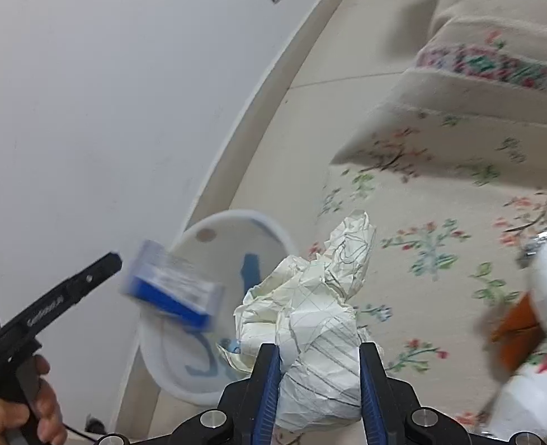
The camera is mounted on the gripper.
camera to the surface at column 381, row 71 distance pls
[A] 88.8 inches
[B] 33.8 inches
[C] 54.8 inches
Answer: B
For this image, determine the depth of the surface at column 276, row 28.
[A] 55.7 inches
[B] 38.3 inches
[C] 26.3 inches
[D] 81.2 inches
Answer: B
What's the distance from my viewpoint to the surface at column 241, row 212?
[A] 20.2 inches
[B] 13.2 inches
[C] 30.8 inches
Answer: B
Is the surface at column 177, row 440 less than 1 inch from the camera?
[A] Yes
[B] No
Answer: B
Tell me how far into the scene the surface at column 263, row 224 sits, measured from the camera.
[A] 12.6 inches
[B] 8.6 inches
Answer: A
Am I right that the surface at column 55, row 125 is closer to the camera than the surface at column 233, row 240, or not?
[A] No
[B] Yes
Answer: A
